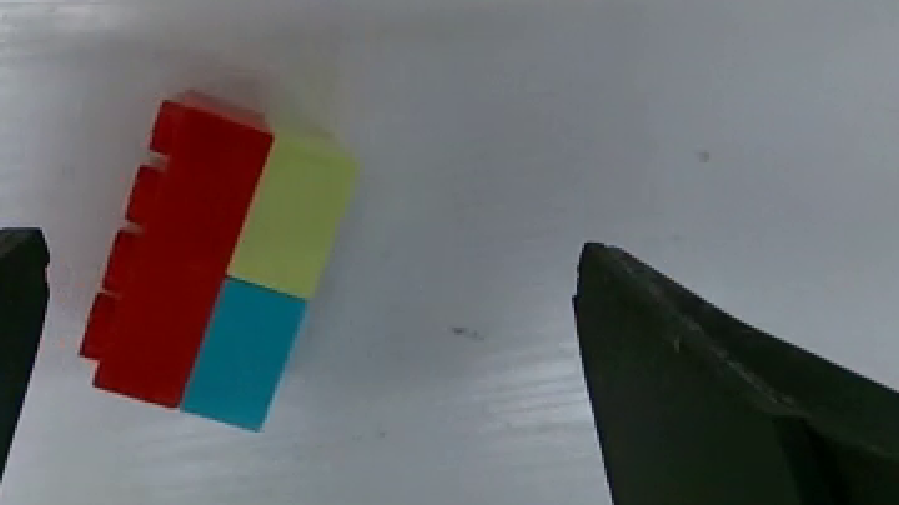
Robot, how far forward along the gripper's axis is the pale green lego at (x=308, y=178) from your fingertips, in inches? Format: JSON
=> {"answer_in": 1.8}
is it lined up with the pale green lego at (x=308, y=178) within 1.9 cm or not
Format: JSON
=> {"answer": false}
